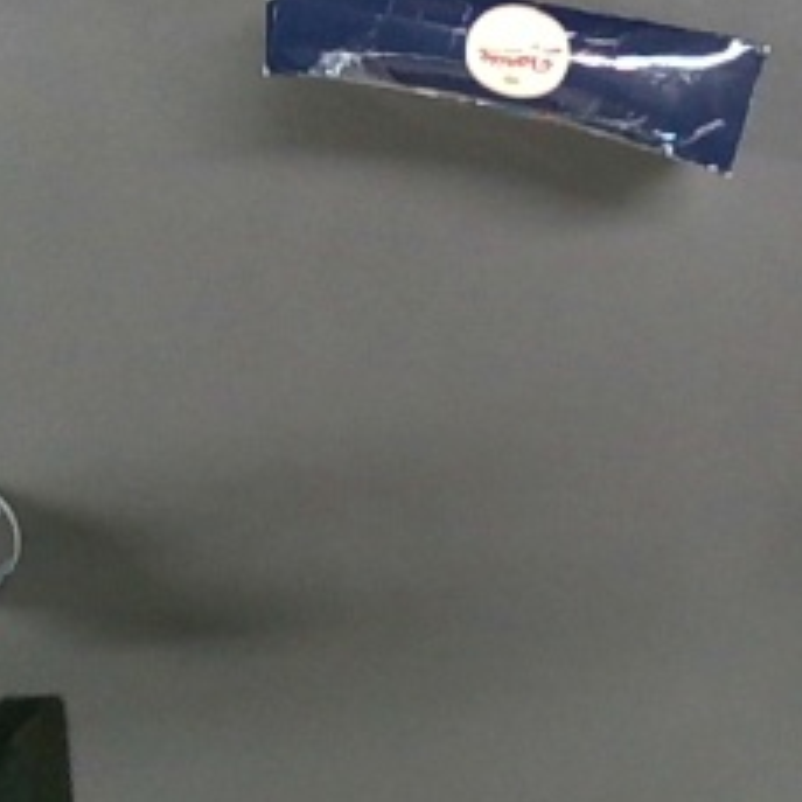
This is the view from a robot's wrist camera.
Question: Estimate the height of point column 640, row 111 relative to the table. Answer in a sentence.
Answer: Its height is 12.7 centimetres.

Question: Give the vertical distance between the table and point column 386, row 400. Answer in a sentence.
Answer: Its height is 0.0 centimetres.

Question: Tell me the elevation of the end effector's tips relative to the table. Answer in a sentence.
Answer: The tips are 40.7 centimetres up.

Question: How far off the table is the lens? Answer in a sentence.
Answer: It's 55.3 centimetres up.

